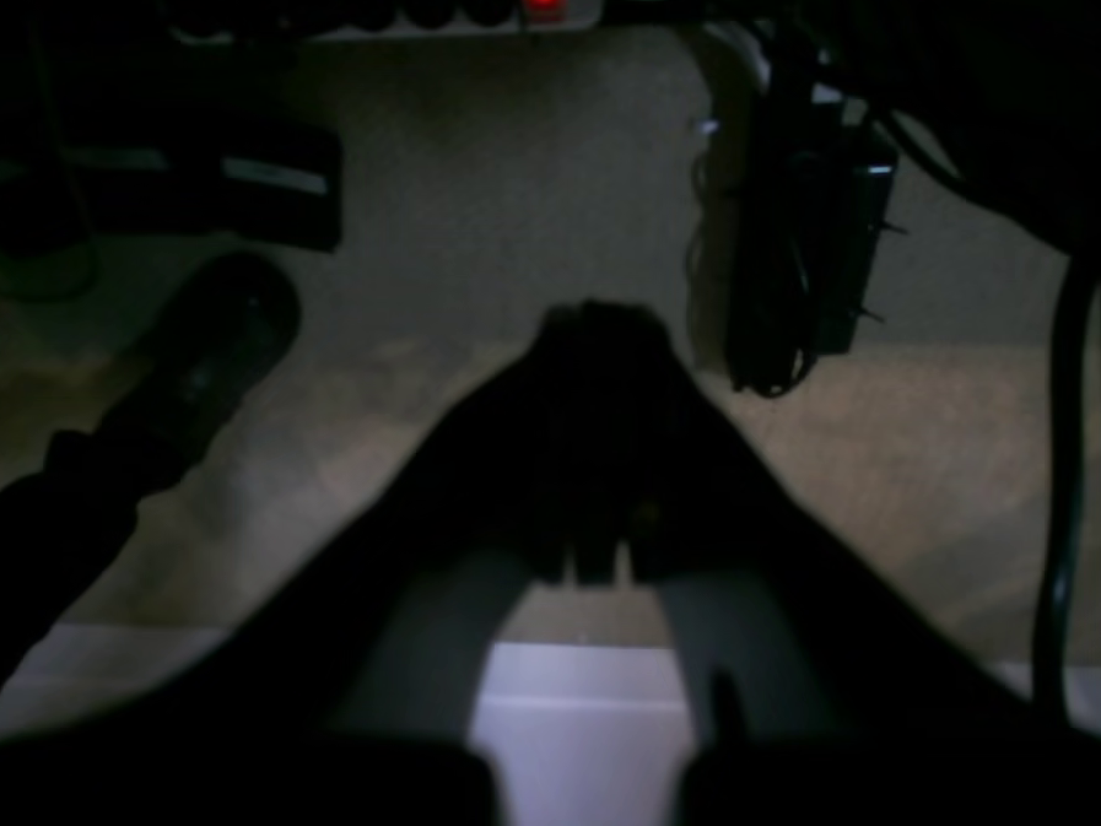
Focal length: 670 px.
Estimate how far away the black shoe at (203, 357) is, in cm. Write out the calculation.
True size ≈ 23.1 cm
Opposite edges: (141, 435), (275, 267)
Size in the image = sqrt((275 - 141)^2 + (435 - 267)^2) = 215 px
Distance = focal length * true size / size in the image = 670 * 23.1 / 215 = 72.0 cm
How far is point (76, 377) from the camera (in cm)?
79.1
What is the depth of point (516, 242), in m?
0.666
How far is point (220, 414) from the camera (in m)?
0.737
